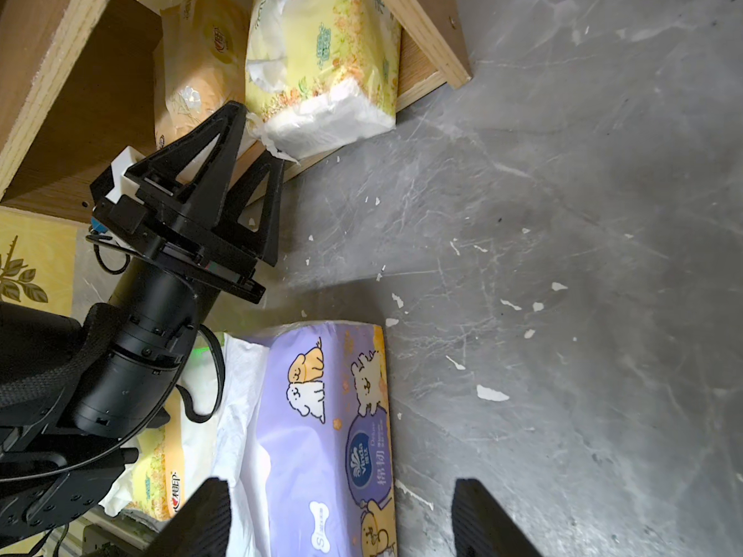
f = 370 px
how far sideways is the lavender pack from the tool tip
I need it in mm. Reply in plain English.
Answer: Looks like 5 mm left.
